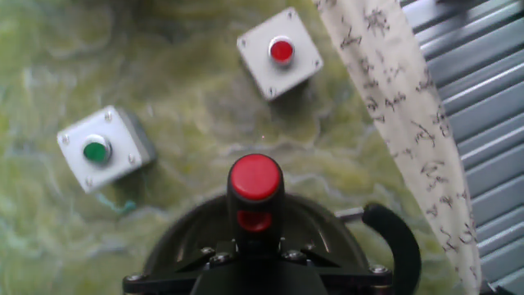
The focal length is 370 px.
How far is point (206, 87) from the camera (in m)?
0.488
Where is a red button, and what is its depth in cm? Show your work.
Position in the image: (281, 50)
Opposite edges: (282, 40), (282, 64)
Size in pixels = 64 - 40 = 24 px
True size ~ 2.5 cm
Depth = focal length * true size / size in pixels = 370 * 2.5 / 24 = 38.5 cm
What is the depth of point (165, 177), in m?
0.489
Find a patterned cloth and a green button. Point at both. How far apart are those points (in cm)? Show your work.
Patterned cloth: at (375, 43), depth ~ 48.8 cm
Green button: at (95, 151), depth ~ 40.1 cm
Gap in the image plane ~ 35.7 cm
Depth gap = 48.8 - 40.1 = 8.7 cm
Straight-line distance = sqrt(gap in the image plane**2 + depth gap**2) = sqrt(35.7**2 + 8.7**2) = 36.7 cm
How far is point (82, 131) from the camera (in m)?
0.412
